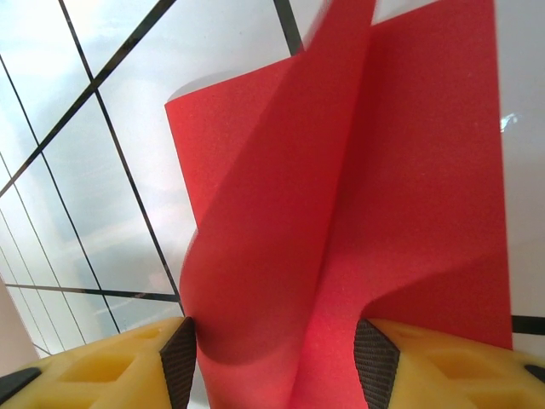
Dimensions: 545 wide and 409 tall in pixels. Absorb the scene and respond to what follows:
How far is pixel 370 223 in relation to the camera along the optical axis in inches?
3.07

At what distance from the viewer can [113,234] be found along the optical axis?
179 mm

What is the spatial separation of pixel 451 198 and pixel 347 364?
58 mm

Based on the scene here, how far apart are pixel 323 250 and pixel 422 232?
2.6 cm

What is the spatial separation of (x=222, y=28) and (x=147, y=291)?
0.446 feet

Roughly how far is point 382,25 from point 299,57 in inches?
0.79

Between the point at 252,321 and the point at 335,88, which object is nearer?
the point at 335,88

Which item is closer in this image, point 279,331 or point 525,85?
point 525,85

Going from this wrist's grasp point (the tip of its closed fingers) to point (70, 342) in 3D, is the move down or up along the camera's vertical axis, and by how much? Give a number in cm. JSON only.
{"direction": "down", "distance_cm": 10.3}

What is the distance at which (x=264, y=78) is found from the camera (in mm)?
85

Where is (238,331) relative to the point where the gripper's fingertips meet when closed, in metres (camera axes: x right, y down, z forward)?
(-0.014, 0.007, 0.021)

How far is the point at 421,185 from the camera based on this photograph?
0.226 feet

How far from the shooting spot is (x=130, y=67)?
4.74 inches

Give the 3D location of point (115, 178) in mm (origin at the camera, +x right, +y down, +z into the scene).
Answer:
(-73, -14, 156)

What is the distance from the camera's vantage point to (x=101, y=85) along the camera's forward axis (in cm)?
13.7

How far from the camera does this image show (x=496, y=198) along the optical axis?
6.1cm

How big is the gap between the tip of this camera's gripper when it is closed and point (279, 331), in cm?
1.4

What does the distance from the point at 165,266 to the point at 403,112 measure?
0.122 meters

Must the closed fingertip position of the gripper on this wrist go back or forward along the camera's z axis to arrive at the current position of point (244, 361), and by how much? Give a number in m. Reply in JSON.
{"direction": "forward", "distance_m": 0.023}

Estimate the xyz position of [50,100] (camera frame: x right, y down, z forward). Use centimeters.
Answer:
(-11.6, -5.6, 17.5)

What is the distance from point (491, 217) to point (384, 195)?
0.067 ft

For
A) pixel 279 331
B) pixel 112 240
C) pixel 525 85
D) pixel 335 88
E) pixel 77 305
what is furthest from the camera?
pixel 77 305

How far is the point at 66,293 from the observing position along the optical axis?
0.929 ft

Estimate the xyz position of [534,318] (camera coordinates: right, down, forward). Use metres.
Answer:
(0.050, 0.021, 0.064)

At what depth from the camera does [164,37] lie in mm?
104

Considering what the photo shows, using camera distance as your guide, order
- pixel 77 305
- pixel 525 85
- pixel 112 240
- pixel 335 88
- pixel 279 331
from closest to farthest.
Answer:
pixel 525 85, pixel 335 88, pixel 279 331, pixel 112 240, pixel 77 305

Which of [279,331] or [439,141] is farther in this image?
[279,331]
